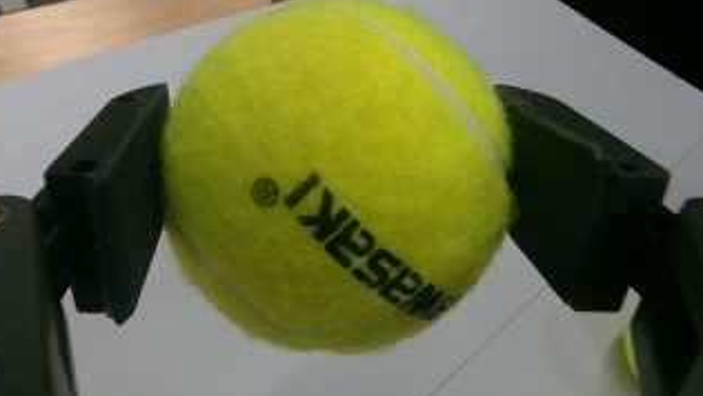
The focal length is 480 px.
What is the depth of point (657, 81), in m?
0.446
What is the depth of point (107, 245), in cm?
7.8
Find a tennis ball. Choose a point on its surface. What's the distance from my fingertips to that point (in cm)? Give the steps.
Where the fingertips would meet: at (319, 139), depth ≈ 10.8 cm
Tennis ball: at (339, 132), depth ≈ 8.0 cm
Ahead = object depth − fingertip depth = 8.0 − 10.8 = -2.8 cm
Right of the fingertips ≈ 0.2 cm
Down from the fingertips ≈ 0.0 cm
Total distance = √(ahead² + right² + down²) = √((-2.8)² + 0.2² + 0.0²) = 2.8 cm
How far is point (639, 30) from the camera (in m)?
0.972
